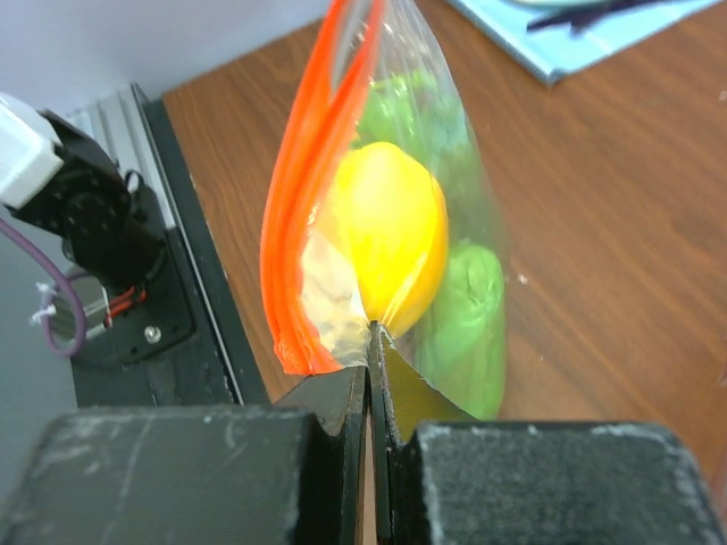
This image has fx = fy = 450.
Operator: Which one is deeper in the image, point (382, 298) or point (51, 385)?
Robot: point (51, 385)
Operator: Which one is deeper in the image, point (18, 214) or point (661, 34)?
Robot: point (661, 34)
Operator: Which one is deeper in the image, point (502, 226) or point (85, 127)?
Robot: point (85, 127)
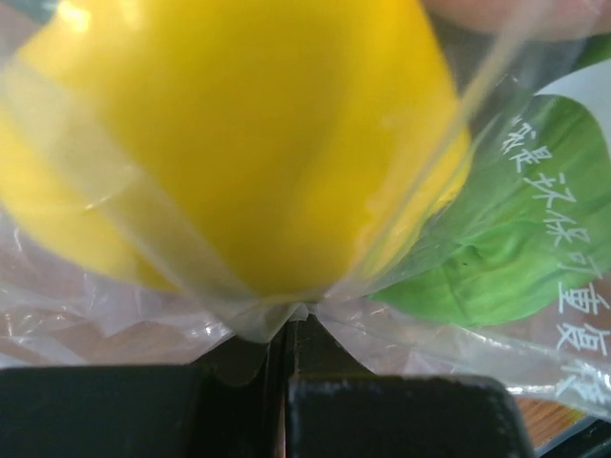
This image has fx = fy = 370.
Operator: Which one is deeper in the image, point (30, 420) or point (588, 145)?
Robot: point (588, 145)
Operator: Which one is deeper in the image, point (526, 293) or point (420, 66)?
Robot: point (526, 293)
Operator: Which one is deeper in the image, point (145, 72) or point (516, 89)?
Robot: point (516, 89)
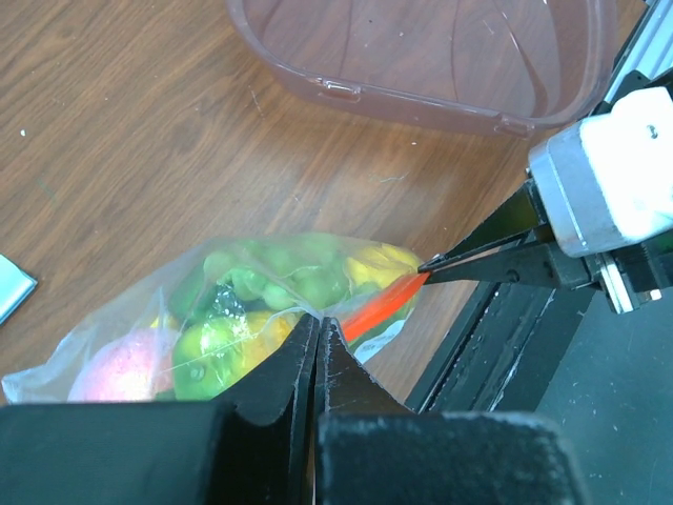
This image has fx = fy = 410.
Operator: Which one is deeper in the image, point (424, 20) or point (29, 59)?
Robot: point (424, 20)
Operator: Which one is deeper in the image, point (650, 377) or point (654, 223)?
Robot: point (650, 377)
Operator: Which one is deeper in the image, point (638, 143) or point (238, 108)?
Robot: point (238, 108)
